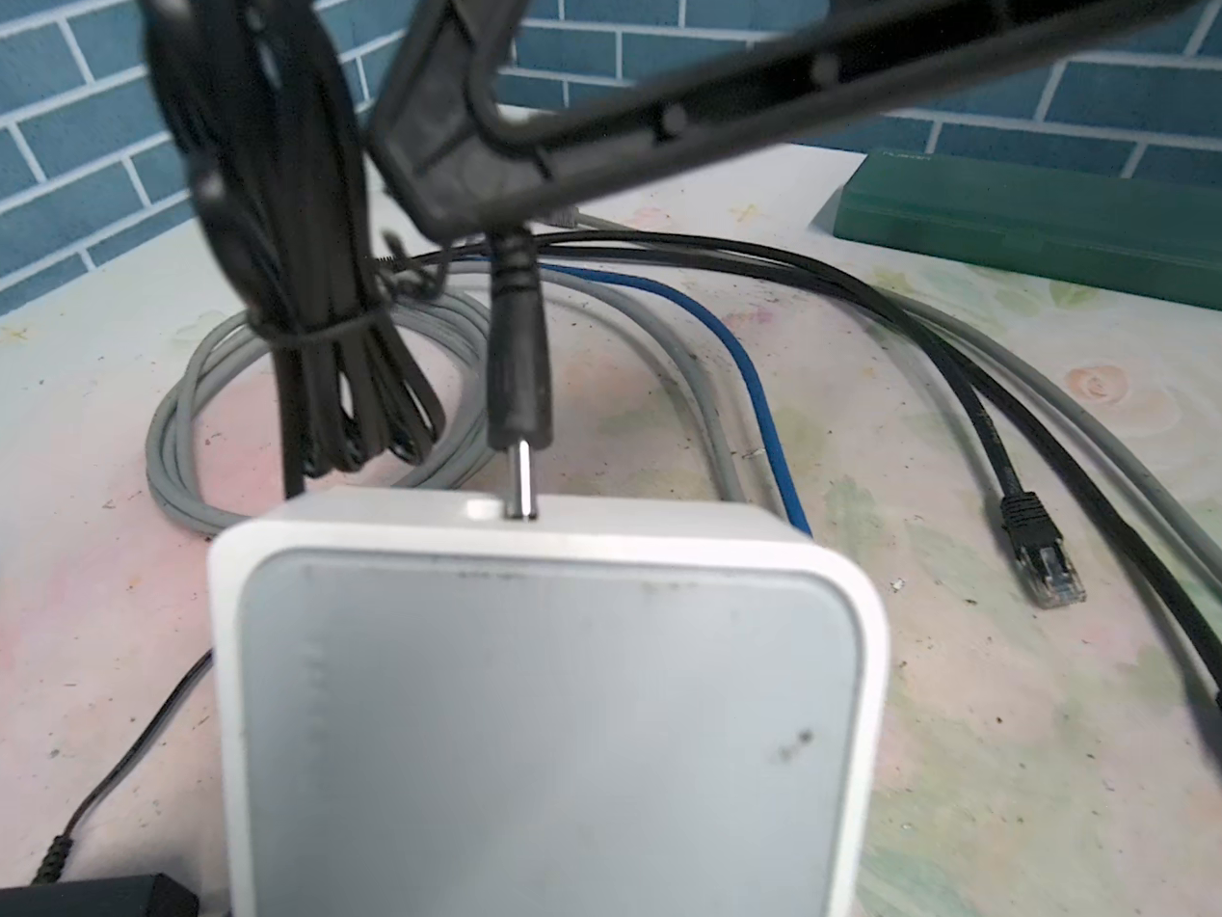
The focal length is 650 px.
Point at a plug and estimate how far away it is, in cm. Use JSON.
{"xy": [1036, 539], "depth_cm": 23.2}
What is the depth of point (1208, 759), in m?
0.191
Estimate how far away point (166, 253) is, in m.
0.490
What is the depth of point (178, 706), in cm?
23.8
